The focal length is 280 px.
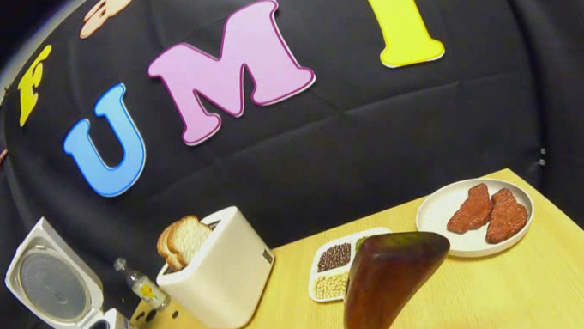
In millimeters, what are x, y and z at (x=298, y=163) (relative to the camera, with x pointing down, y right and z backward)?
(-2, 16, -651)

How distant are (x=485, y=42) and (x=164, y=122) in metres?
0.829

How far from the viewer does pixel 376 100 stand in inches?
23.27

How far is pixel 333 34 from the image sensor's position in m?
0.561

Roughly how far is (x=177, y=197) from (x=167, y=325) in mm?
377

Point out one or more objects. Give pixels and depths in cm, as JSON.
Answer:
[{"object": "small bottle", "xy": [141, 283], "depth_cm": 58.0}, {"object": "white toaster", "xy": [219, 277], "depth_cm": 40.4}, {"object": "wooden spoon", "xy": [387, 277], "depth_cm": 8.1}]

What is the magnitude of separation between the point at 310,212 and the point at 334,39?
476 mm

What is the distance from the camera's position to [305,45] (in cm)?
57.6

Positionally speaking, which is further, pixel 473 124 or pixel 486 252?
pixel 473 124

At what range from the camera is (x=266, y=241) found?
2.358 ft

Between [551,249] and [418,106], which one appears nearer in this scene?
[551,249]

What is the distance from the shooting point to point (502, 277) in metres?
0.235

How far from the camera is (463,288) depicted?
0.255 metres

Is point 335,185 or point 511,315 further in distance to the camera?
point 335,185

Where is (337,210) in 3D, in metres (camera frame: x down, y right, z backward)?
(0.128, 0.112, -0.673)

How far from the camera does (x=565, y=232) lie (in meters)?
0.225

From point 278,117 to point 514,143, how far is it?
61.9cm

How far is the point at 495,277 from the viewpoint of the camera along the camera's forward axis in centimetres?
24.0
